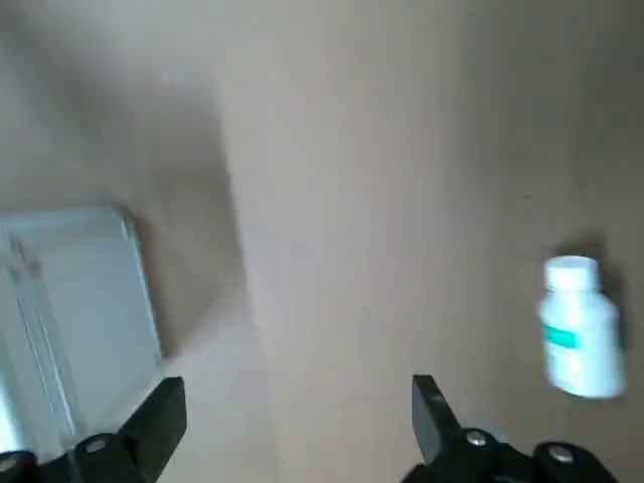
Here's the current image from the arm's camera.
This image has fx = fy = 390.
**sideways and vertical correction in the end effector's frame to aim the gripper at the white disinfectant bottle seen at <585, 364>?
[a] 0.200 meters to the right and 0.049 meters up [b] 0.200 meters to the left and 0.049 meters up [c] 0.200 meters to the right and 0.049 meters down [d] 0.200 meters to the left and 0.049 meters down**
c

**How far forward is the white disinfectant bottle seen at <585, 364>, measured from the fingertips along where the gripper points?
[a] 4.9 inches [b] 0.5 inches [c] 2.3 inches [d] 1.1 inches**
a

